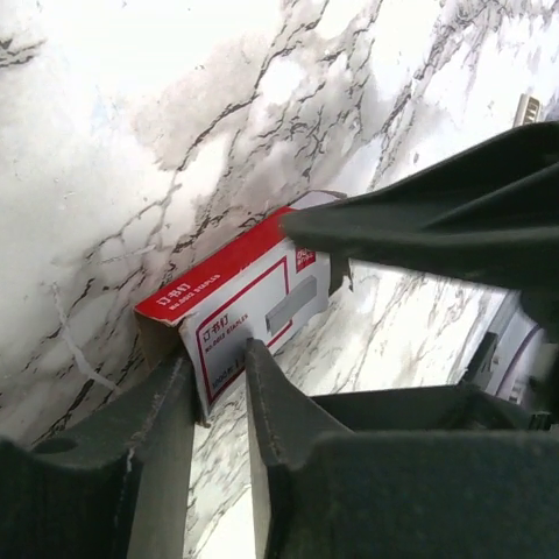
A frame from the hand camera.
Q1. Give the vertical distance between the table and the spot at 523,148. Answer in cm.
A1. 6.8 cm

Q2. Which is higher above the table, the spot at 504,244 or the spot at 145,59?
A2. the spot at 504,244

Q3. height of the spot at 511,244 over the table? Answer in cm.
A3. 7.9 cm

